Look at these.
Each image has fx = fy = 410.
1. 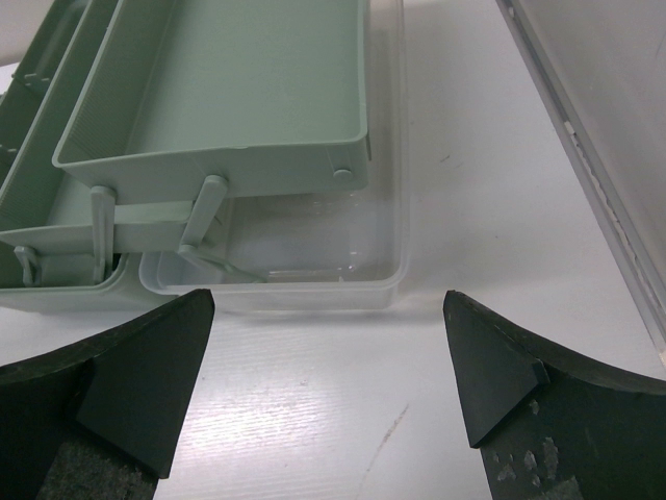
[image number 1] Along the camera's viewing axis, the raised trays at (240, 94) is eleven inches out.
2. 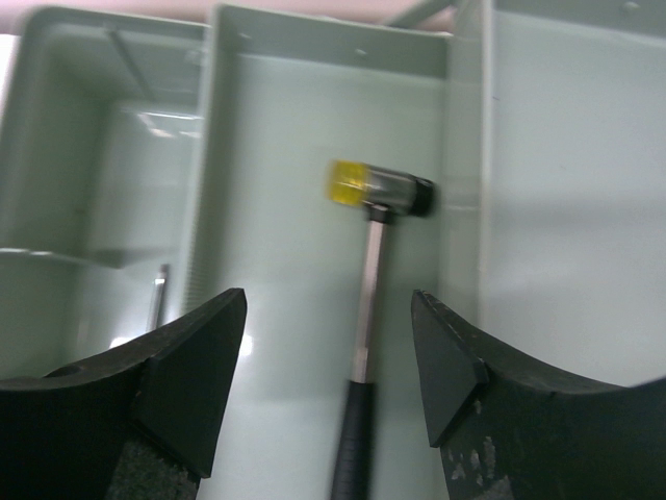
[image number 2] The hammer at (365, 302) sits nine inches from the camera.
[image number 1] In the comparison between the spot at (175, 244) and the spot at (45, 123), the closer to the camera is the spot at (175, 244).
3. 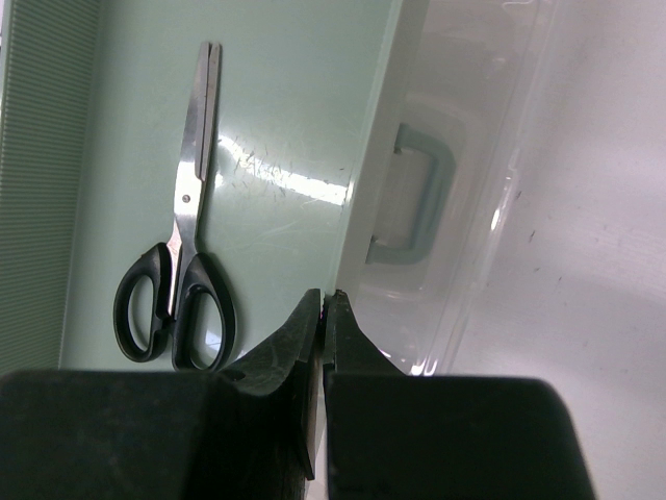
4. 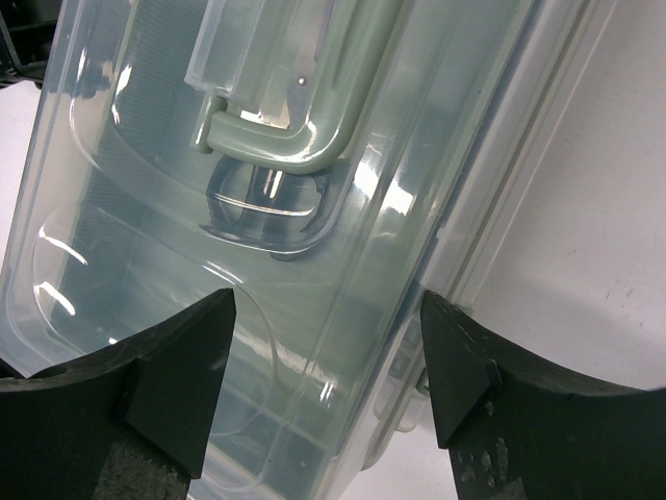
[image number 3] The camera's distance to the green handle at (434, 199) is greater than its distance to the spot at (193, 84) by seven inches.
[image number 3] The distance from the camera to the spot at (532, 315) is fourteen inches.
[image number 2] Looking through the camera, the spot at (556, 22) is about eight inches away.
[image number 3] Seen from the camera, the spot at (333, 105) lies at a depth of seven inches.
